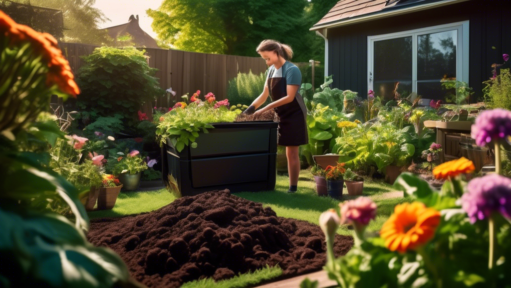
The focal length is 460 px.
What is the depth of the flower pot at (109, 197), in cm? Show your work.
Opposite edges: (99, 191), (120, 191)
Physical size ≈ 21.3 cm
Size in the image = 120 - 99 = 21 px
Depth = focal length · physical size / size in the image = 460 · 21.3 / 21 = 466.6 cm
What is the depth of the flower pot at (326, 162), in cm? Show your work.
Opposite edges: (313, 158), (340, 155)
Physical size ≈ 36.5 cm
Size in the image = √((340 - 313)² + (158 - 155)²) = 27 px
Depth = focal length · physical size / size in the image = 460 · 36.5 / 27 = 621.9 cm
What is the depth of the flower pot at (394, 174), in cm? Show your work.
Opposite edges: (392, 165), (392, 184)
Physical size ≈ 25.2 cm
Size in the image = 184 - 165 = 19 px
Depth = focal length · physical size / size in the image = 460 · 25.2 / 19 = 610.1 cm
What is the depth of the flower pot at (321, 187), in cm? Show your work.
Opposite edges: (319, 176), (323, 196)
Physical size ≈ 23.0 cm
Size in the image = √((323 - 319)² + (196 - 176)²) = 20 px
Depth = focal length · physical size / size in the image = 460 · 23.0 / 20 = 529.0 cm
